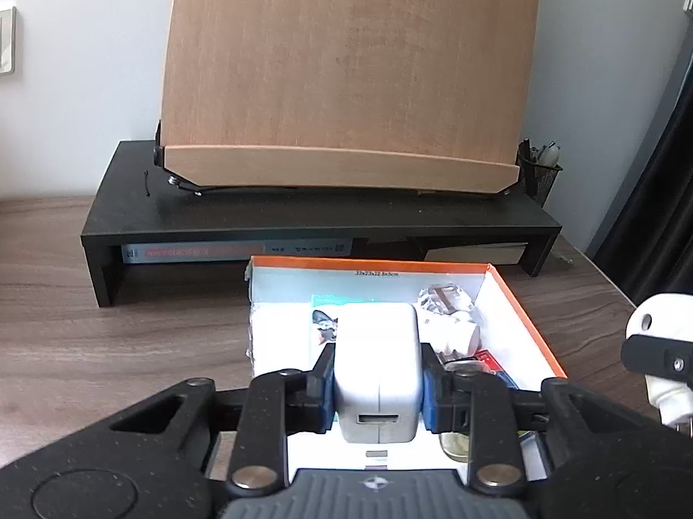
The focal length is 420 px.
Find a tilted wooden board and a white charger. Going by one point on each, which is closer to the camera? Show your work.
Tilted wooden board: at (347, 45), depth ~ 35.2 cm
White charger: at (378, 368), depth ~ 12.5 cm
Depths: 12.5 < 35.2
Answer: white charger
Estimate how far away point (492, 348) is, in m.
0.377
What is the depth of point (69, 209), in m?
0.398
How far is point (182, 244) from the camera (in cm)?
36.2
